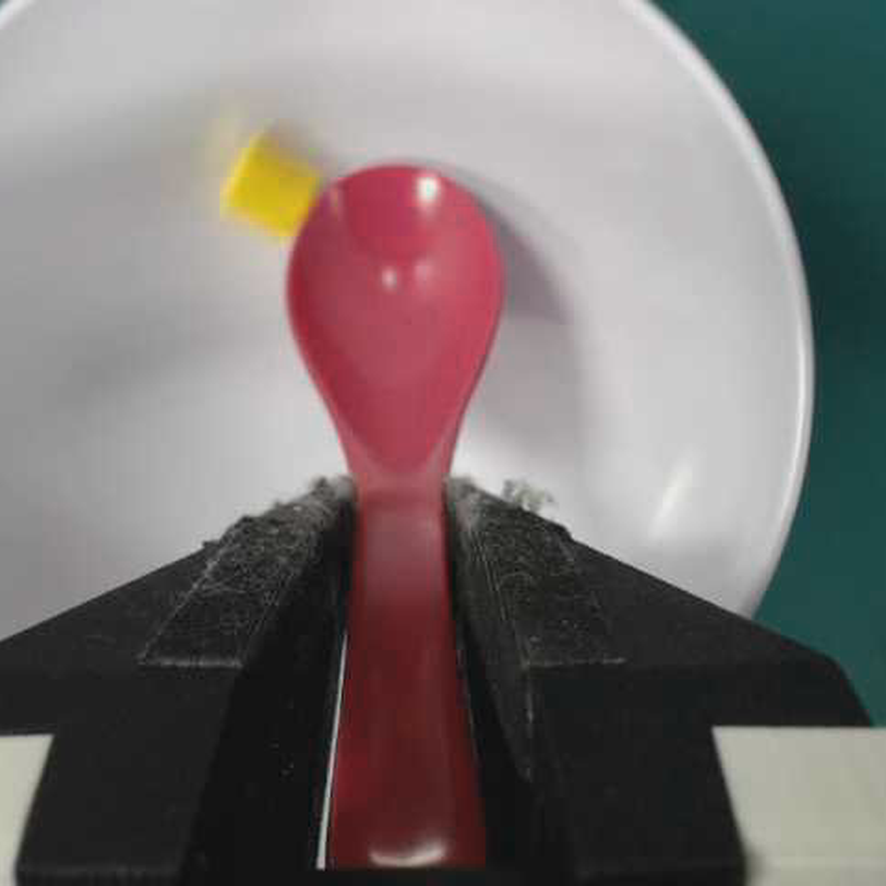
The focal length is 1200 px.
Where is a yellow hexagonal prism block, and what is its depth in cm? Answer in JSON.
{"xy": [270, 185], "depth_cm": 23.6}
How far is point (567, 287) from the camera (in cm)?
23.3
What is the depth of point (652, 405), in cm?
21.7
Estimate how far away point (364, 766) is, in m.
0.135
